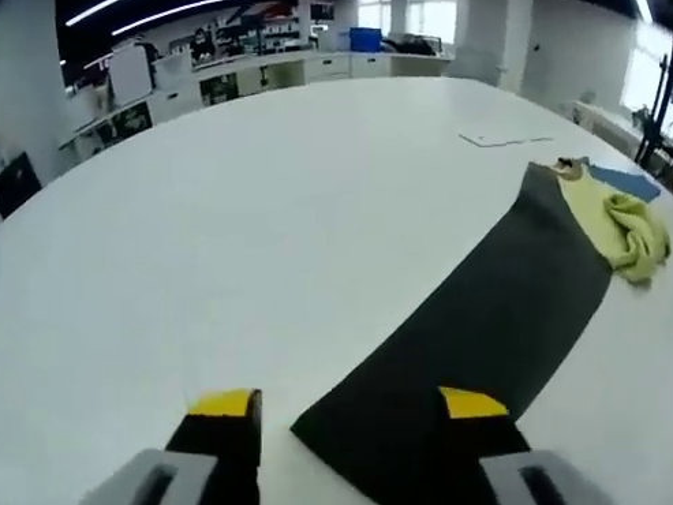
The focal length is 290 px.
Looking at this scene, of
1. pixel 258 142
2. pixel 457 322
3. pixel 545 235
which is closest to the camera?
pixel 457 322

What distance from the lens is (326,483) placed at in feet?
0.36

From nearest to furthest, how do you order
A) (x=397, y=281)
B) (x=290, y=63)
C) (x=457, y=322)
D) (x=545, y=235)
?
1. (x=457, y=322)
2. (x=397, y=281)
3. (x=545, y=235)
4. (x=290, y=63)

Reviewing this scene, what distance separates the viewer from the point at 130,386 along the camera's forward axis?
0.15 meters

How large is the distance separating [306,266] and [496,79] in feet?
9.82

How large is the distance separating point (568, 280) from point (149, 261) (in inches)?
15.54

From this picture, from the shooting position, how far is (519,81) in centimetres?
315.8

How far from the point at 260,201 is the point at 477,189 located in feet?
0.81

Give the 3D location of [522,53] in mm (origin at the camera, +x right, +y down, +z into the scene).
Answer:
(2735, -3066, 2842)

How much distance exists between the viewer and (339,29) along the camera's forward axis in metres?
2.10

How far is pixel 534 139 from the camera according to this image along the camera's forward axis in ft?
1.52

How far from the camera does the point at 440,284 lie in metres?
0.20

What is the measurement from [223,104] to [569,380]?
87.6 centimetres

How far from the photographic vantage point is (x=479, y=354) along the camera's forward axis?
6.28 inches

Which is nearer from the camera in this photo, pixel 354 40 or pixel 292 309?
pixel 292 309

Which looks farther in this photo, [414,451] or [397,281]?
[397,281]

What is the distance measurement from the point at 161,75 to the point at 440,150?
1.99 m

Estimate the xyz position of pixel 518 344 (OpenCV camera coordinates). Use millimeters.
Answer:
(125, 62, 161)

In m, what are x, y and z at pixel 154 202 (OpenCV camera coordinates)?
(-0.237, -0.068, 0.317)

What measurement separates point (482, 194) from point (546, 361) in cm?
20.5

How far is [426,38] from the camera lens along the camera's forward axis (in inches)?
131.98

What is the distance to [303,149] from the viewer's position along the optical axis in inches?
15.27
